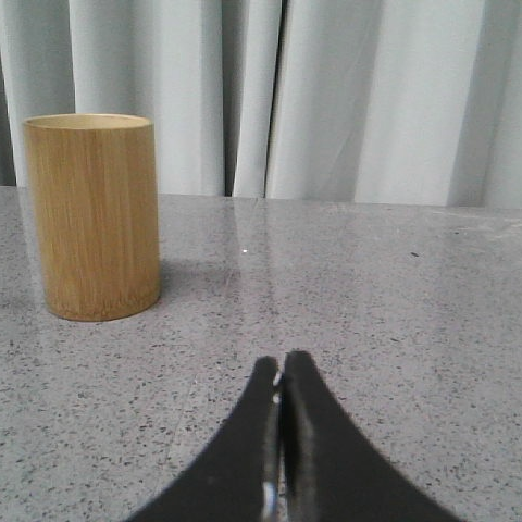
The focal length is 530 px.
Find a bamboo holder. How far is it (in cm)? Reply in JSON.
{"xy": [95, 215], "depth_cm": 33.6}
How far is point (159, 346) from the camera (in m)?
0.335
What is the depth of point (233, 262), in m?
0.477
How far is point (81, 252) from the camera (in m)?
0.342
